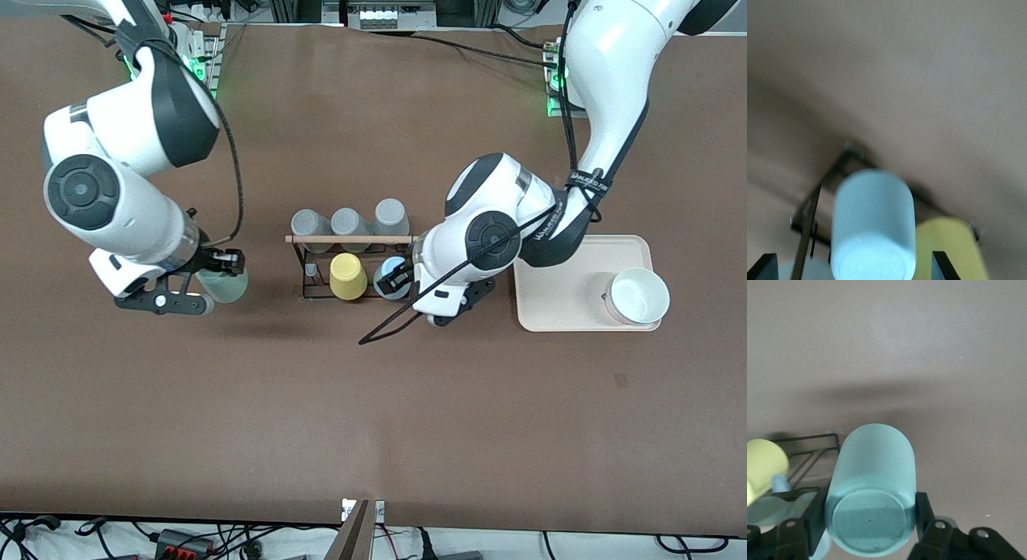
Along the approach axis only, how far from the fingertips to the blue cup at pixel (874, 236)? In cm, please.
around 0.9 cm
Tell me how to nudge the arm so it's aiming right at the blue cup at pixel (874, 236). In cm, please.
1.2 cm right and 1.0 cm up
